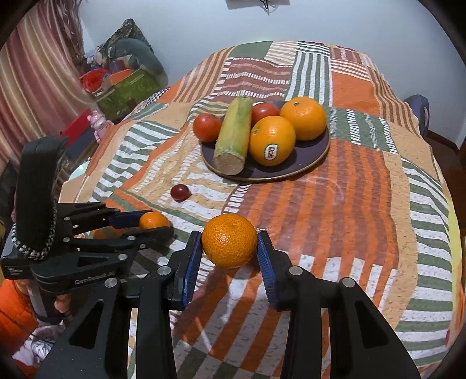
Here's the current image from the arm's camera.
Between the orange near (229, 237) and the small dark red fruit near (180, 192), which one is actually bigger?
(A) the orange (B) the small dark red fruit
A

what move in the camera's directions, left/right, up/down and forward/back, gets the orange near (229, 237) to where the small dark red fruit near (180, 192) is?
(A) left by 5.7 cm, down by 2.7 cm and forward by 10.6 cm (B) left by 5.7 cm, up by 2.7 cm and forward by 10.6 cm (C) right by 5.7 cm, down by 2.7 cm and forward by 10.6 cm (D) right by 5.7 cm, up by 2.7 cm and forward by 10.6 cm
B

To get to the small dark red fruit near (180, 192) in this view, which way must the dark round plate near (308, 154) slide, left or right?
(A) right (B) left
B

Compared with the orange near (229, 237), is the tomato near (206, 126) farther from the camera or closer to it?
(A) farther (B) closer
A

what's the camera-frame offset from the tomato near (206, 126) to the dark round plate near (308, 154) (left/right, up/down, forward/back)?
(A) right by 13.0 cm, down by 4.8 cm and back by 4.4 cm (B) left by 13.0 cm, down by 4.8 cm and back by 4.4 cm (C) left by 13.0 cm, up by 4.8 cm and back by 4.4 cm (D) right by 13.0 cm, up by 4.8 cm and back by 4.4 cm
A

